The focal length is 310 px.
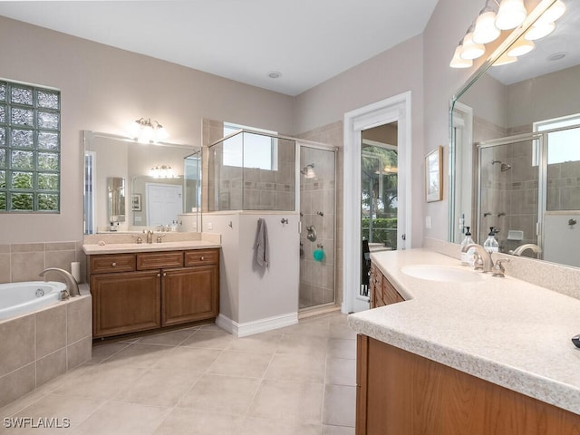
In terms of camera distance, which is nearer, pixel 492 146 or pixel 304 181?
pixel 492 146

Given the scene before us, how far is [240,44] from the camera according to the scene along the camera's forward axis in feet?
9.98

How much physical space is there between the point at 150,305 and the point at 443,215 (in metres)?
2.62

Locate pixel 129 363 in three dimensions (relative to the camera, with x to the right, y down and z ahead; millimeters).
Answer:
(-1230, 1119, 2363)

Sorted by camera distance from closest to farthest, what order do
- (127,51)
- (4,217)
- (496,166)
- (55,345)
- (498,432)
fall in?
1. (498,432)
2. (496,166)
3. (55,345)
4. (4,217)
5. (127,51)

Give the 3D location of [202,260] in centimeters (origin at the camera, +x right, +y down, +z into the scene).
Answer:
(-88, 43, 312)

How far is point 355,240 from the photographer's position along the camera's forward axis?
11.7 feet

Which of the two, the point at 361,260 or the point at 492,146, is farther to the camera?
the point at 361,260

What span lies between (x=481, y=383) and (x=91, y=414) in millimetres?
2054

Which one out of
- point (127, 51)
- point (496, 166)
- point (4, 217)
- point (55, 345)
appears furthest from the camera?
point (127, 51)

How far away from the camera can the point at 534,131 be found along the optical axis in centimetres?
126

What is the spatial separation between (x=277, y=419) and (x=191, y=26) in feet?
10.2

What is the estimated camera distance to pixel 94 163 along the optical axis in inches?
119

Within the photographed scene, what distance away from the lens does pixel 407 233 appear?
2934 mm

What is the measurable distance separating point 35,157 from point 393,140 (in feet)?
11.2

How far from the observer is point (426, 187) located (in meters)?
2.66

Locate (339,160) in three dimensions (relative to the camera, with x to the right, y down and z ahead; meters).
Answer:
(0.59, -0.68, 3.69)

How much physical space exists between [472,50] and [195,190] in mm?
2845

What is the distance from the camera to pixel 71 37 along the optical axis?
288cm

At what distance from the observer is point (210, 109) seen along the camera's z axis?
3662 millimetres

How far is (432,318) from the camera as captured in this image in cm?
85

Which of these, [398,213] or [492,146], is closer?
[492,146]

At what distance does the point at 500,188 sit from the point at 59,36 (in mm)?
3724
